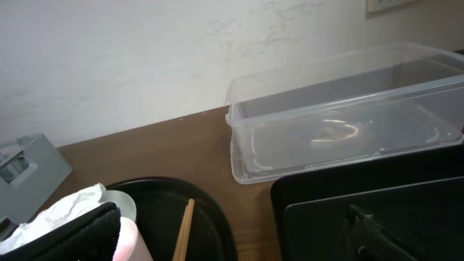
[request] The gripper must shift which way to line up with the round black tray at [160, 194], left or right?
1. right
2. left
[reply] 2
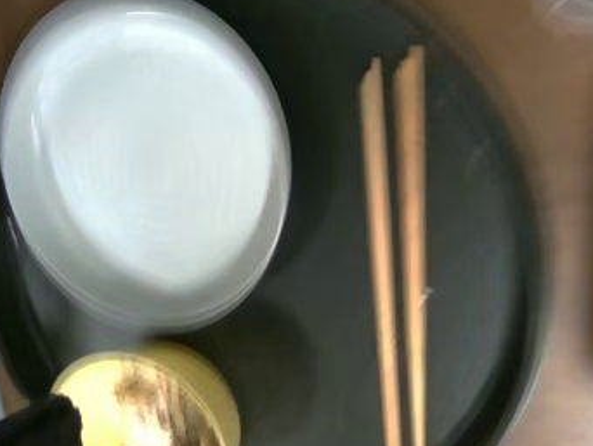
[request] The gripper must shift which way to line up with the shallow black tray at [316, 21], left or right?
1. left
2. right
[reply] 1
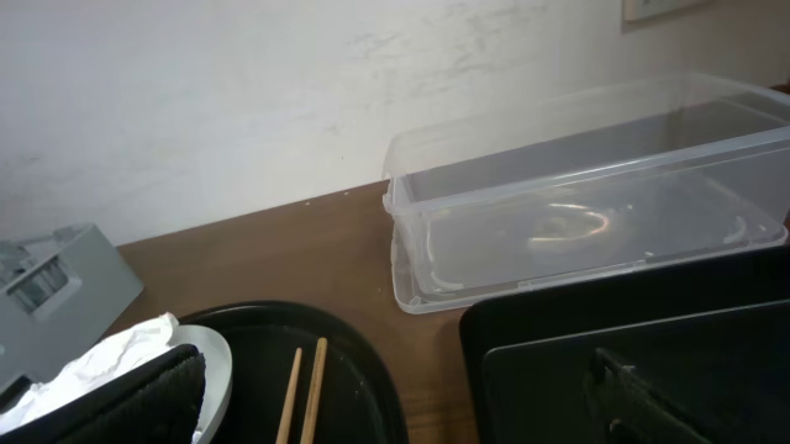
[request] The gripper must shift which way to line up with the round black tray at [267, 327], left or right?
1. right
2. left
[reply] 2
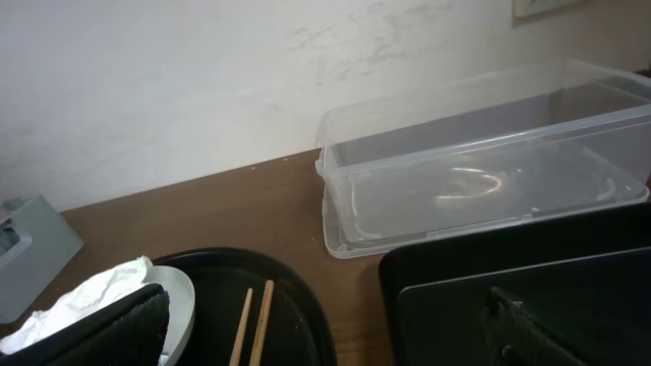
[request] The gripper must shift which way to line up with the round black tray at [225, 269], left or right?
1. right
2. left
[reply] 2
